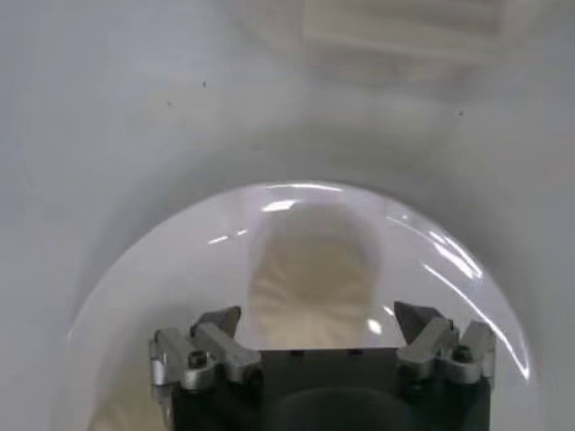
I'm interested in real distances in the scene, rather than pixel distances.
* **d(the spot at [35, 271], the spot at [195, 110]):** 0.161 metres
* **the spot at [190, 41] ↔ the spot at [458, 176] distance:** 0.223 metres
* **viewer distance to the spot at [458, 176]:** 0.294 metres
